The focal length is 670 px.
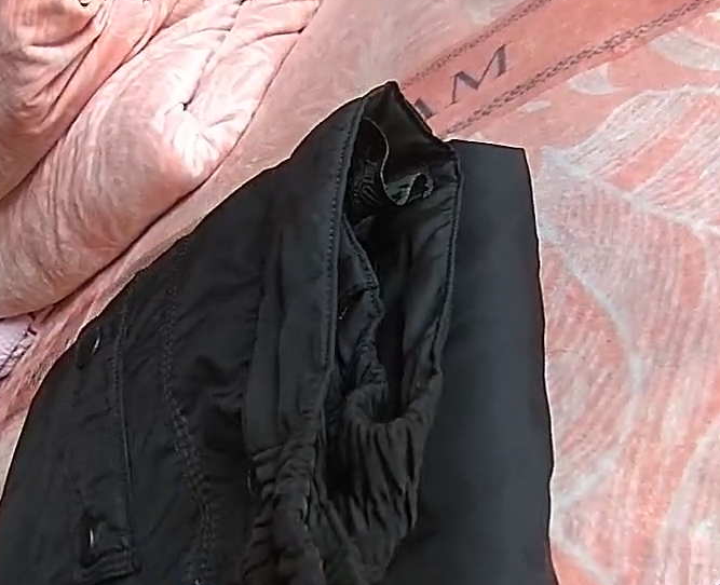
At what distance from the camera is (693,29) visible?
271 millimetres

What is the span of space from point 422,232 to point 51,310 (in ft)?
3.125

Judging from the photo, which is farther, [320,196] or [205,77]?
[205,77]

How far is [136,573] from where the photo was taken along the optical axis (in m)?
0.206

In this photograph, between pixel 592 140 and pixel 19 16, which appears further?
pixel 19 16

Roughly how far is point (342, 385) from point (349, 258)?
33mm

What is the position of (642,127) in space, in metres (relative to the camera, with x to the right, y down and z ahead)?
(0.114, -0.072, 0.252)

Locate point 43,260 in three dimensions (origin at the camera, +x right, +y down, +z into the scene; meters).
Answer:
(-0.430, -0.059, 0.830)

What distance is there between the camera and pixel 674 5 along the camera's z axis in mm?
296

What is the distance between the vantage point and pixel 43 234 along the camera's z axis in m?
0.803

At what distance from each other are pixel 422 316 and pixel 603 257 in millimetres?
101

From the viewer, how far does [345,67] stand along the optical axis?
0.610 meters

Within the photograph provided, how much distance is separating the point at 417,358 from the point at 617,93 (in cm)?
19.9

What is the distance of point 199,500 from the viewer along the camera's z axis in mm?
185

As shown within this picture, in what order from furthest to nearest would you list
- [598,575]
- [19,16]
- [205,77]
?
[205,77], [19,16], [598,575]

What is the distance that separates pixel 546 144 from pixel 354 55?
1.231ft

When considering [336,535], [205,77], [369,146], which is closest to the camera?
[336,535]

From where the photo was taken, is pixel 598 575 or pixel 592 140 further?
pixel 592 140

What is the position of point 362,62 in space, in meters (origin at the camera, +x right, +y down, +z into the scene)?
(-0.003, -0.211, 0.581)

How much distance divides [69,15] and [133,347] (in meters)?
0.572

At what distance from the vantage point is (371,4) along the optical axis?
703 mm

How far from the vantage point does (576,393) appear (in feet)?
0.646

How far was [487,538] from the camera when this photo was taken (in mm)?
133
